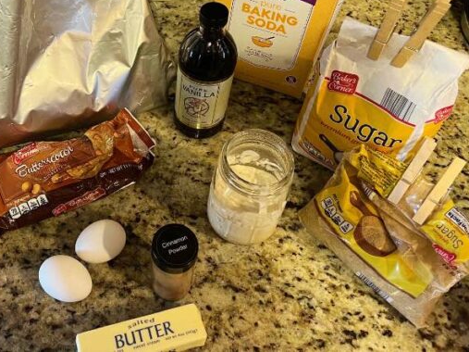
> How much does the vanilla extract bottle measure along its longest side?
Around 0.158m long.
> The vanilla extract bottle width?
0.062m or so.
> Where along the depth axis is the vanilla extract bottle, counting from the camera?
0.771m from the camera.
